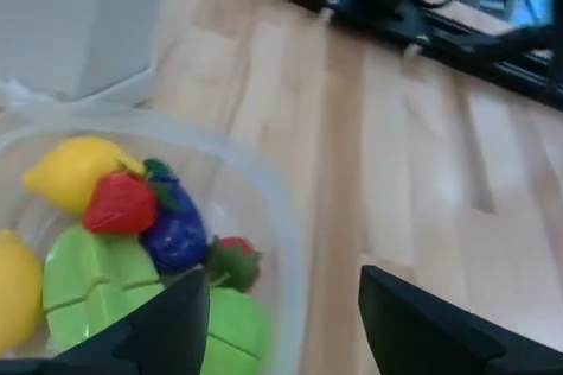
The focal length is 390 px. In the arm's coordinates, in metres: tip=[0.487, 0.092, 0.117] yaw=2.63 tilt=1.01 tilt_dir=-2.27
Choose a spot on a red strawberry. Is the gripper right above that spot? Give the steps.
Red strawberry: at (119, 203)
Where the gripper would land: (226, 355)
Error right in the image: about -0.055 m
Error up in the image: about 0.057 m
Image right, in the arm's axes = (cos(yaw), sin(yaw)) = (cos(2.63), sin(2.63)) = (-0.872, 0.490)
Image up, in the arm's axes = (-sin(yaw), cos(yaw)) = (-0.490, -0.872)
Move = error right * image right + error up * image up = -0.055 * (-0.872, 0.490) + 0.057 * (-0.490, -0.872) = (0.020, -0.077) m
Goal = tip + move = (0.487, 0.092) + (0.020, -0.077) = (0.507, 0.015) m
Distance to move = sqrt(0.020^2 + (-0.077)^2) = 0.080 m
Lined up (within 0.02 m)? 0.080 >= 0.02, so no
